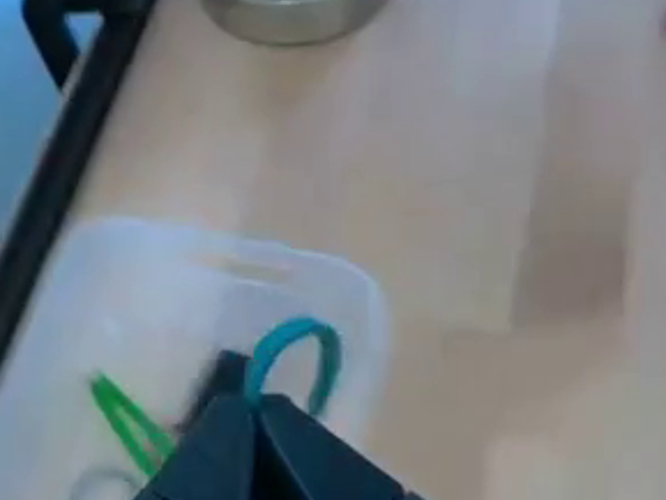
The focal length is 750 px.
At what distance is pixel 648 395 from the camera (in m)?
0.349

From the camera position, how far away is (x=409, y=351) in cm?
36.3

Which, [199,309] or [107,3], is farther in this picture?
[107,3]

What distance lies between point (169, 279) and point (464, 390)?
156 mm

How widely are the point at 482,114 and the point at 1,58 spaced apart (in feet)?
4.502

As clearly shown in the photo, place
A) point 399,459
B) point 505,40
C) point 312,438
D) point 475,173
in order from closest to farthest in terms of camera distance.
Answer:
point 312,438 < point 399,459 < point 475,173 < point 505,40

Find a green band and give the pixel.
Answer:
(130, 422)

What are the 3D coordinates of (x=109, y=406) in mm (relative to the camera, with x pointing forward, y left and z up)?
(352, 110, -77)

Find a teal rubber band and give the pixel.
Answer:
[300, 349]

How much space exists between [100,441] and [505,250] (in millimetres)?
219

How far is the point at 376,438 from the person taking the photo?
0.343 metres

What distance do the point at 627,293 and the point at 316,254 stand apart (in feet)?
0.473

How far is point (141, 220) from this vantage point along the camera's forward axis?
1.332 feet

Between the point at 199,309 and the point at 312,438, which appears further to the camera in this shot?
the point at 199,309

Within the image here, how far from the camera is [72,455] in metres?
0.341

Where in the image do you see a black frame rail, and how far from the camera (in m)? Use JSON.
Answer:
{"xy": [77, 88], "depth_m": 0.442}

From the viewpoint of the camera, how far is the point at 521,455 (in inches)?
13.31

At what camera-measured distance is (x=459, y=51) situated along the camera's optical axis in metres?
0.451

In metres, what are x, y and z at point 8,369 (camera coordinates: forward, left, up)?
(0.364, 0.169, -0.062)

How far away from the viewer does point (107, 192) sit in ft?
1.365
